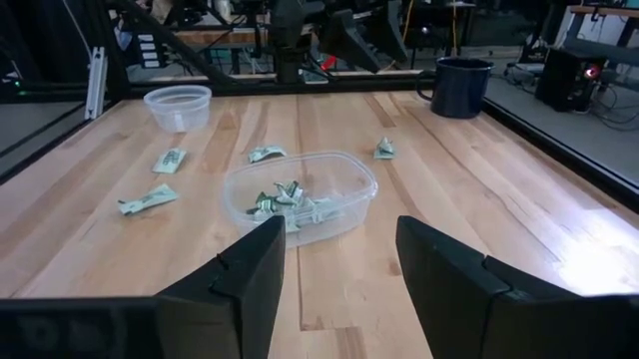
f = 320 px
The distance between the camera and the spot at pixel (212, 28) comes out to 1.547m.
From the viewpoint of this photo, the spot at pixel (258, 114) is 0.604m away.
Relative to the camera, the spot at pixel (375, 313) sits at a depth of 0.244m.
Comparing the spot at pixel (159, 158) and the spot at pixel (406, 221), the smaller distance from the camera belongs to the spot at pixel (406, 221).
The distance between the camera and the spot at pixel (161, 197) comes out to 0.368m.
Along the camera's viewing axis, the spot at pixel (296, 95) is 0.691m out.
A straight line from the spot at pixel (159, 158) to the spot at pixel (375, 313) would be 0.368m long.
